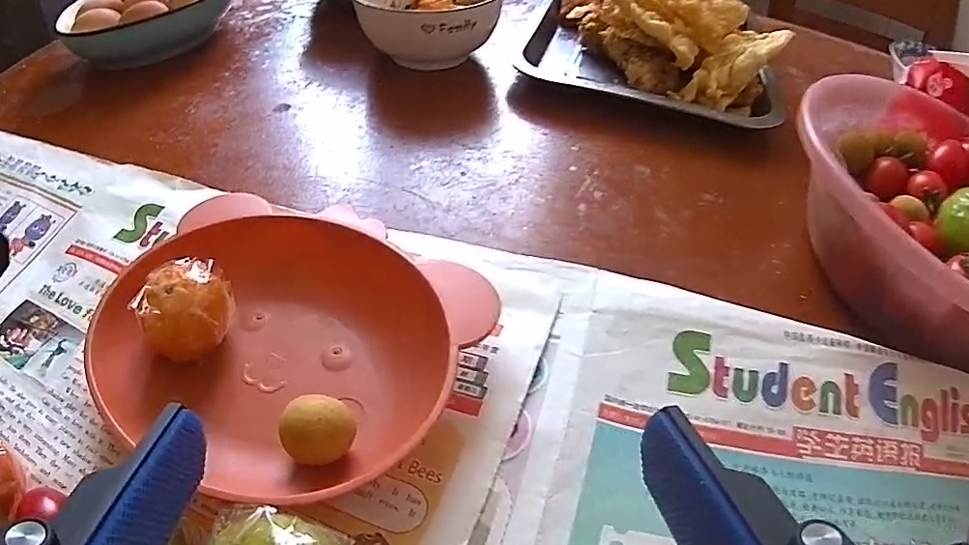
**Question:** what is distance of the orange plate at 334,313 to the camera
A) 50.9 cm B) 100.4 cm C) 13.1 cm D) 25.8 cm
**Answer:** D) 25.8 cm

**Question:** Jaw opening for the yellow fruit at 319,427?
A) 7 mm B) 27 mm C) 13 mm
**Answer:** B) 27 mm

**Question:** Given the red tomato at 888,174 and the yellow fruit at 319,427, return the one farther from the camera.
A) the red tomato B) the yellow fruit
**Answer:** A) the red tomato

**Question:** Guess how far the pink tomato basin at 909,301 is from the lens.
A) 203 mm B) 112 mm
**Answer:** A) 203 mm

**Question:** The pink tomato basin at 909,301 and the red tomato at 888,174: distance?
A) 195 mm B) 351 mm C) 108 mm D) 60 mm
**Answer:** C) 108 mm

